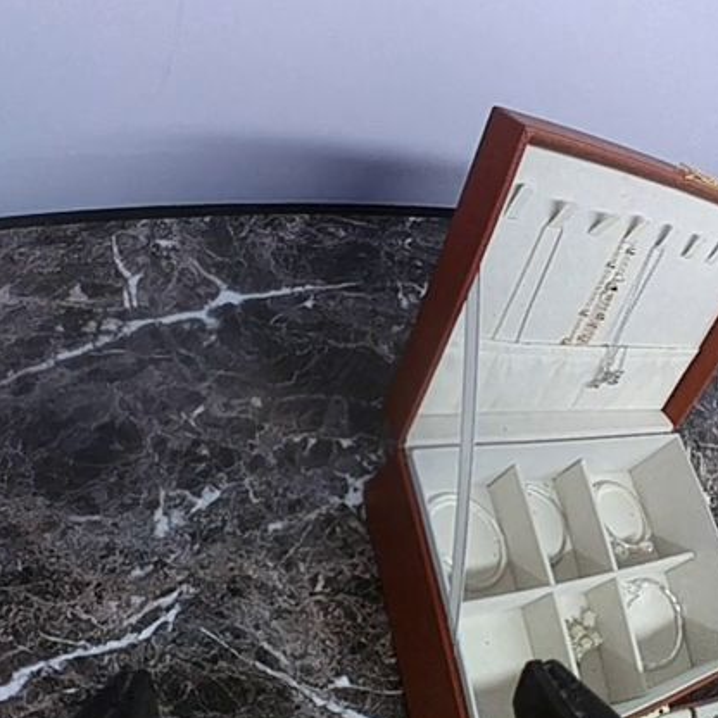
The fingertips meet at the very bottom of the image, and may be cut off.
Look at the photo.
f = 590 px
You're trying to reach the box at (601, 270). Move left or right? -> right
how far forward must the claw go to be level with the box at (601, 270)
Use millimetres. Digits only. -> 219
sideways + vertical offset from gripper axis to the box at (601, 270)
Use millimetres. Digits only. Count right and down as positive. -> 138, -28
